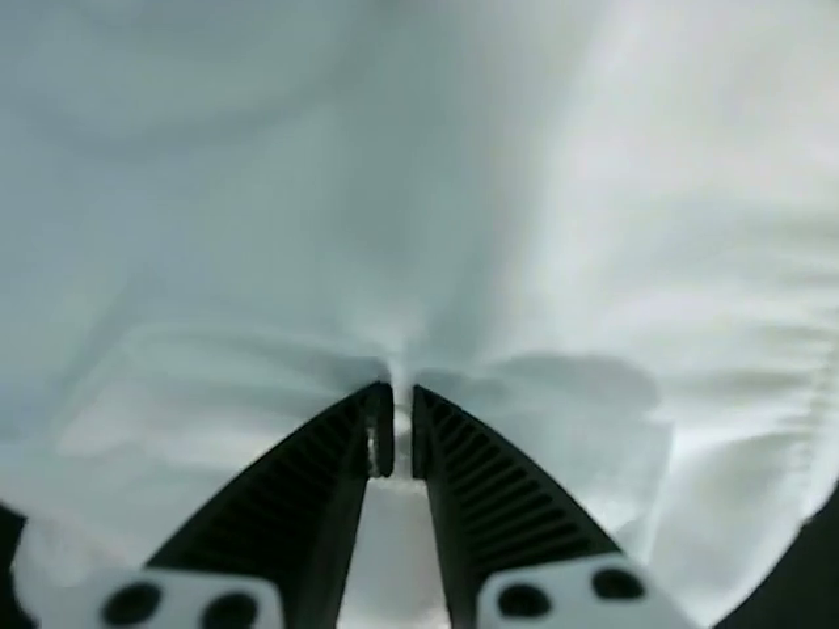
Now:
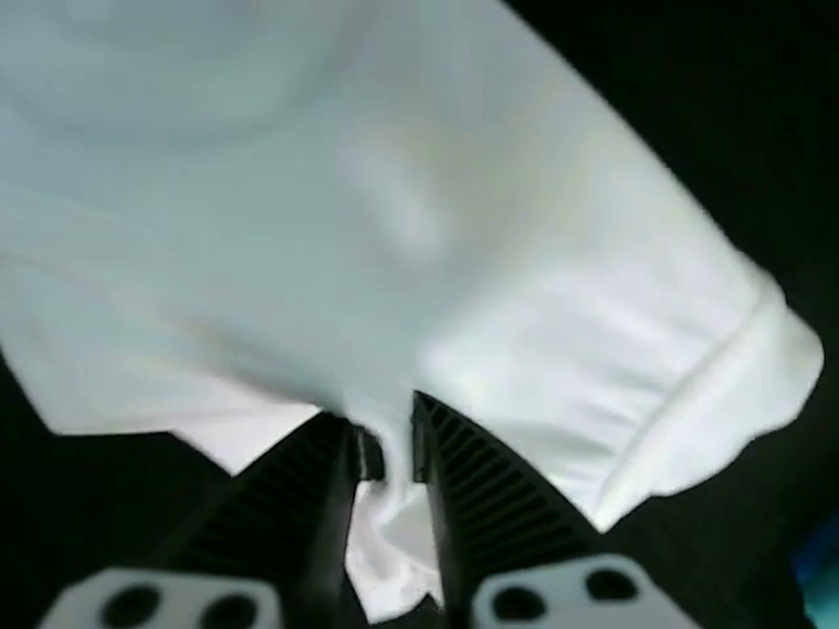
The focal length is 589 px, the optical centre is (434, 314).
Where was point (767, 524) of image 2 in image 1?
out of view
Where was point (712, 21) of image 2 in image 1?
out of view
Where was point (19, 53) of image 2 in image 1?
[134, 71]
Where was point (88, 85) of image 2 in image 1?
[212, 95]
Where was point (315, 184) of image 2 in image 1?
[462, 162]
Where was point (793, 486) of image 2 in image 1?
out of view
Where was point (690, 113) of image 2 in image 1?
out of view
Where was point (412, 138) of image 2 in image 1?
[563, 92]
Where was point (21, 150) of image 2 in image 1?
[146, 176]
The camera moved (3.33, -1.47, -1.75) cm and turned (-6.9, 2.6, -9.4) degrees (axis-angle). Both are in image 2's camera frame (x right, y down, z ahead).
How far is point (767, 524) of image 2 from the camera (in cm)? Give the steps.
In image 1: out of view, so can't triangulate
Estimated depth ≈ 17.3 cm
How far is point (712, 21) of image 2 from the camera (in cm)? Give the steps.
In image 1: out of view, so can't triangulate
Estimated depth ≈ 12.0 cm
